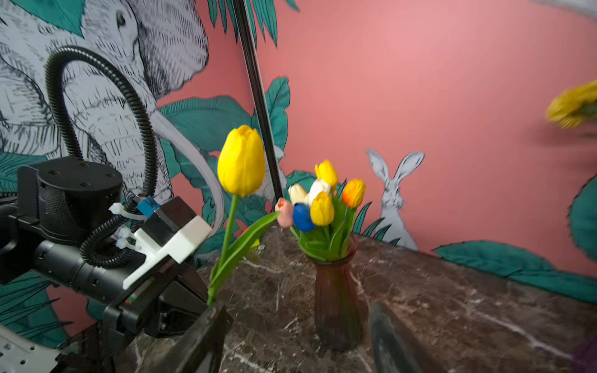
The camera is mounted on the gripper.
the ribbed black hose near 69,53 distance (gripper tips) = 22.8 centimetres
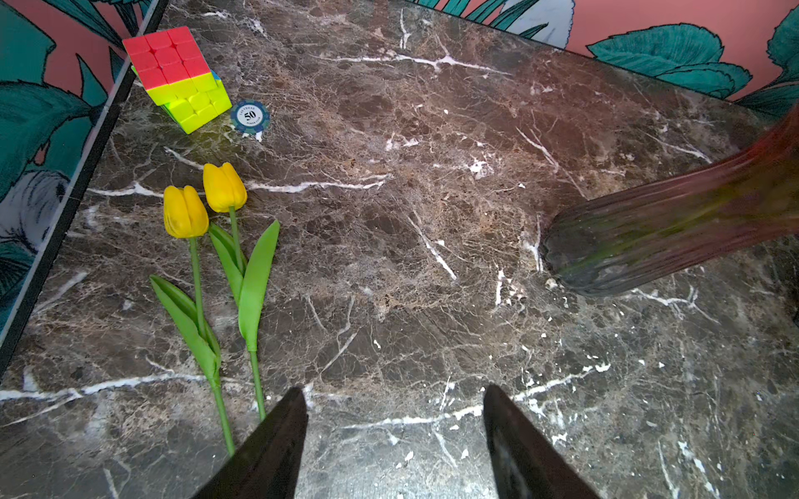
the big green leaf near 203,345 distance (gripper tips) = 20.9 centimetres
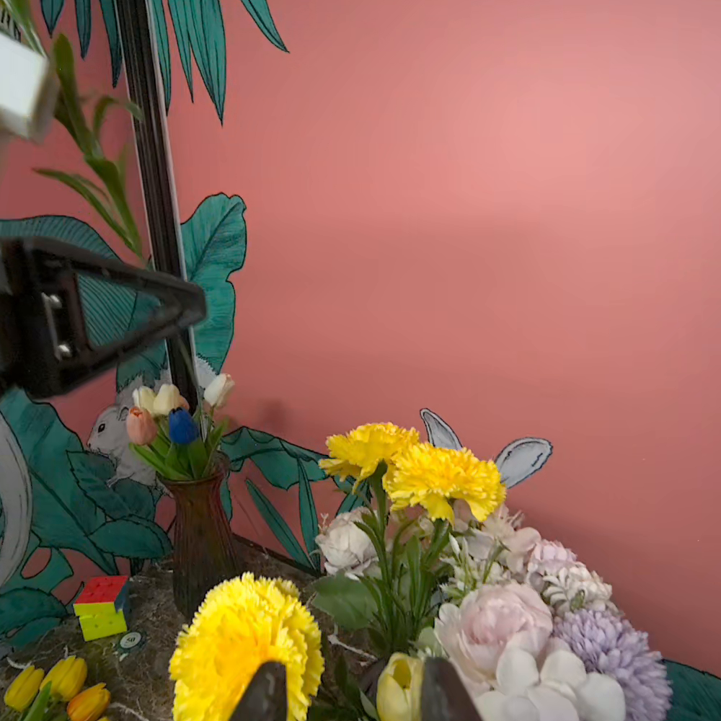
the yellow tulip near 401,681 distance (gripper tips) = 16.6 centimetres
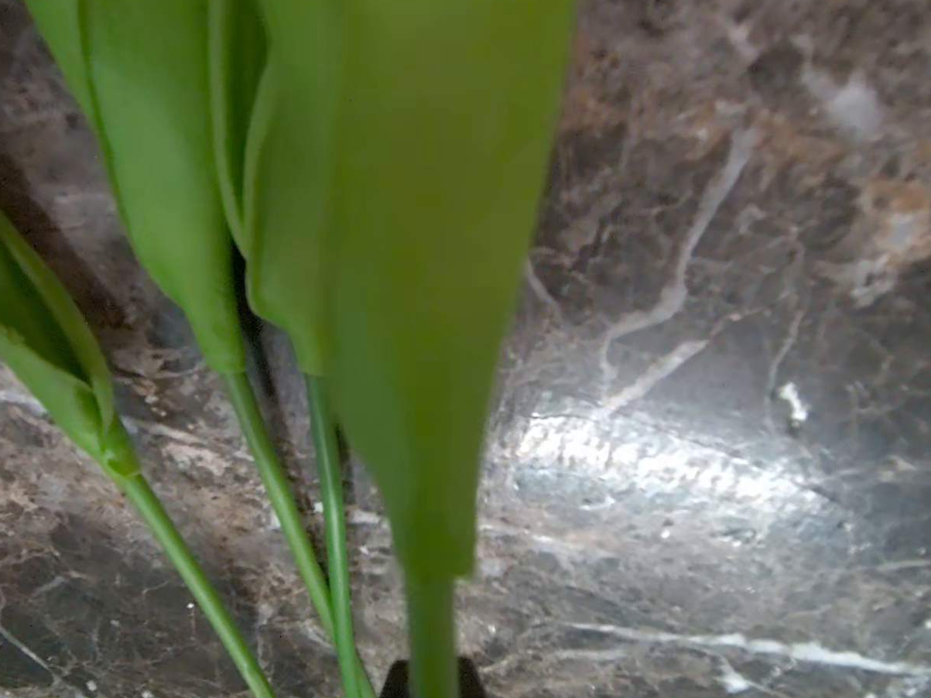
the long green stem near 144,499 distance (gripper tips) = 7.2 centimetres
